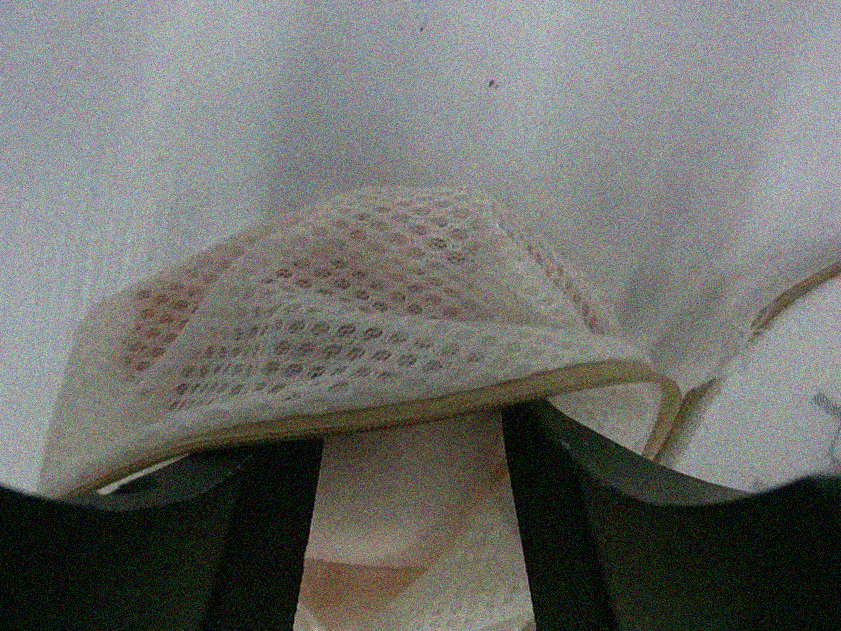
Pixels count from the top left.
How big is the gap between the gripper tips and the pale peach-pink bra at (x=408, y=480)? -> 26 mm.
